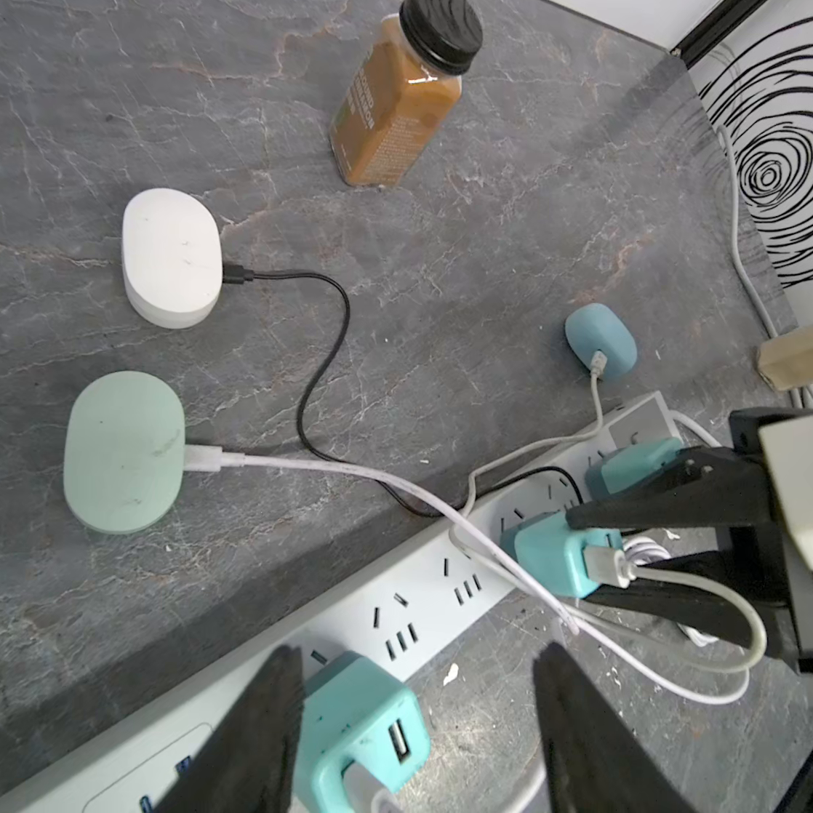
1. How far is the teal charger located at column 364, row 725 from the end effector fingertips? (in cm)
Approx. 9.5 cm
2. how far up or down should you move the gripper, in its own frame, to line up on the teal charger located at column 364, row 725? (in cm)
8.6 cm down
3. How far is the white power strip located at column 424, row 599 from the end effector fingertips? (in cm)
Approx. 15.1 cm
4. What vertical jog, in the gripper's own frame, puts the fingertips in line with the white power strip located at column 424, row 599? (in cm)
10.8 cm down
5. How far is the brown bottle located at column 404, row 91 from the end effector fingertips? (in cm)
Approx. 25.0 cm
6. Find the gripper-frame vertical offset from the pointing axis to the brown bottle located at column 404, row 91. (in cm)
9.9 cm up
